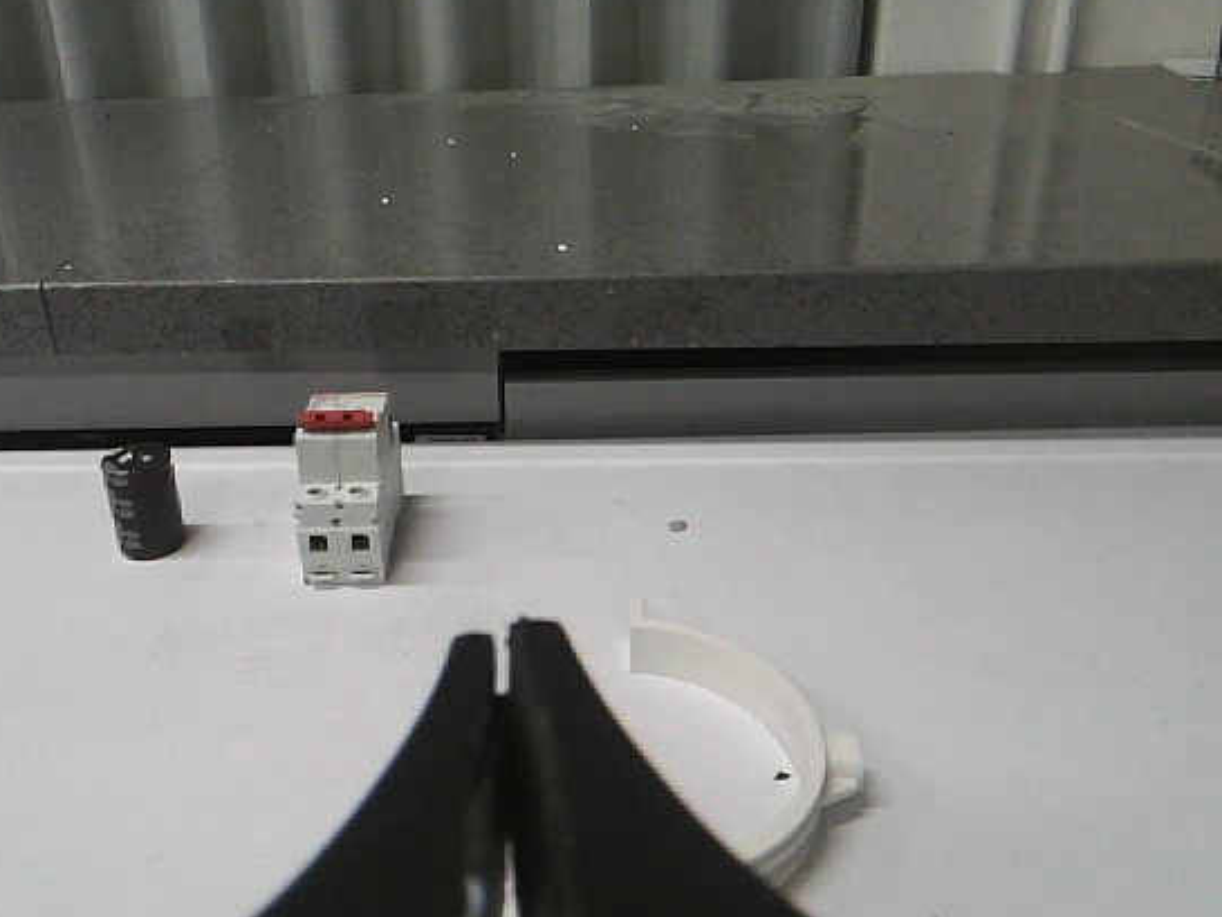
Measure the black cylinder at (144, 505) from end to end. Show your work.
Actual span ≈ 5.2 cm
Opposite edges: (132, 444), (155, 556)
Apparent span = √((155 − 132)² + (556 − 444)²) = 114 px
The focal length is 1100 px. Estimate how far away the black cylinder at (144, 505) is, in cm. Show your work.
Distance = focal length × actual span / apparent span = 1100 × 5.2 / 114 = 50.2 cm
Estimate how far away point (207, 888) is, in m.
0.334
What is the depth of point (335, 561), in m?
0.472
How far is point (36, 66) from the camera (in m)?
1.133
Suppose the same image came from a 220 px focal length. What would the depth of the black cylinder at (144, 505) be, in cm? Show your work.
Distance = focal length × actual span / apparent span = 220 × 5.2 / 114 = 10.0 cm
